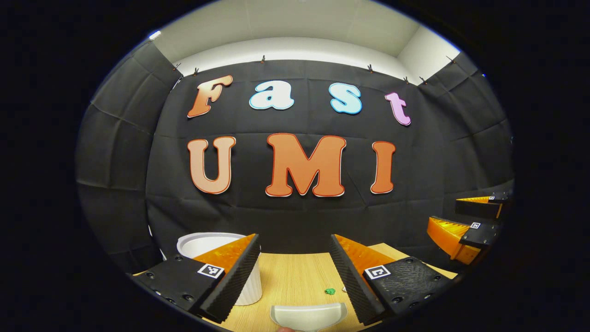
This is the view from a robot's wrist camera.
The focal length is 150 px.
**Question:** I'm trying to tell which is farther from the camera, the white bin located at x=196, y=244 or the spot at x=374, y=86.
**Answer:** the spot at x=374, y=86

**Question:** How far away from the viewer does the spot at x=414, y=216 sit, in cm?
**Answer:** 66.6 cm

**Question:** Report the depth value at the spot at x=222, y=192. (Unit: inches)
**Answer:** 24.5 in

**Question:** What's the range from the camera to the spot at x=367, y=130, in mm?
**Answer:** 701 mm

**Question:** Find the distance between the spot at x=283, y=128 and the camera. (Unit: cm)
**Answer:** 67.3 cm

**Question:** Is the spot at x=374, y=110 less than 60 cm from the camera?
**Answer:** no

